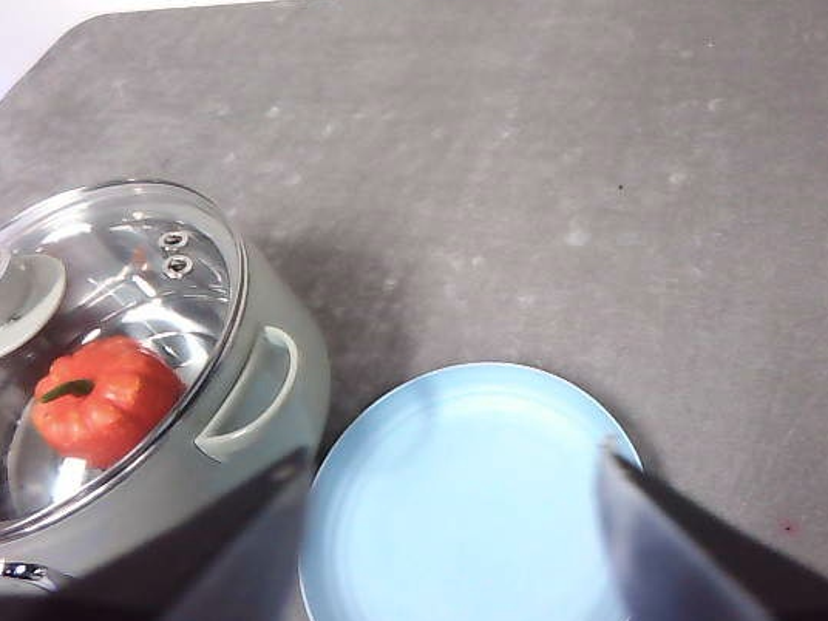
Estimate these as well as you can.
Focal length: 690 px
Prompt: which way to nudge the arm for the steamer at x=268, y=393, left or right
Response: Left.

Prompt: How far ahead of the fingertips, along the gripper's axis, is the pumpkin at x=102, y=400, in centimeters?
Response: About 24 centimeters.

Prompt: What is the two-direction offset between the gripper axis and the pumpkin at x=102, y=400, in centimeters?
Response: 20 centimeters to the left, 11 centimeters down.

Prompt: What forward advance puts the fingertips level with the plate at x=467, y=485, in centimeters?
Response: About 24 centimeters.

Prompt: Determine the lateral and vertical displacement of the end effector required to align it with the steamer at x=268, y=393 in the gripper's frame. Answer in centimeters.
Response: 10 centimeters to the left, 9 centimeters down.

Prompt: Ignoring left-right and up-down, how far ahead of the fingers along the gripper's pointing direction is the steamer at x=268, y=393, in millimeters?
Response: About 218 millimeters.

